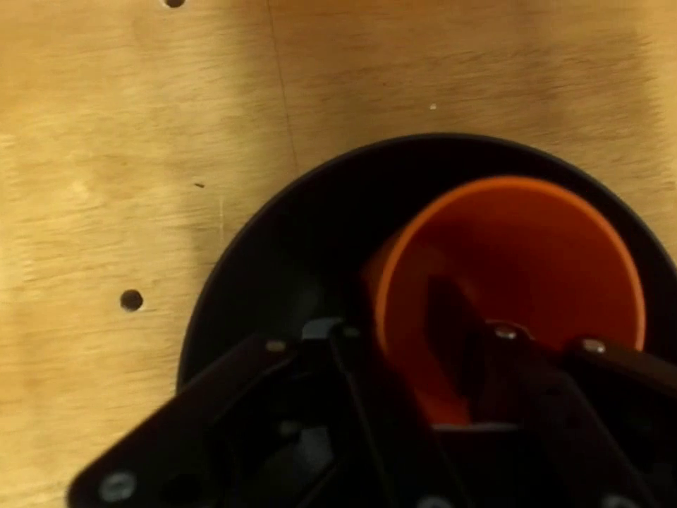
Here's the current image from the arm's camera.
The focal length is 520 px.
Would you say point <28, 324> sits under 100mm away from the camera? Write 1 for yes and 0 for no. 0
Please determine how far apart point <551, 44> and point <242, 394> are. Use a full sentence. From point <551, 44> to point <242, 394> it is 224mm.
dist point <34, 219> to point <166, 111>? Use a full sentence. A straight line from point <34, 219> to point <166, 111> would be 76mm long.
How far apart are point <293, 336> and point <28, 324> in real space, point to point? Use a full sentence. Point <293, 336> and point <28, 324> are 118mm apart.
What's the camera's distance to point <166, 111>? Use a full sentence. The distance from the camera to point <166, 111> is 228mm.
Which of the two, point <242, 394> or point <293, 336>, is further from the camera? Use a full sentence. Given point <242, 394> and point <293, 336>, the farther one from the lens is point <293, 336>.
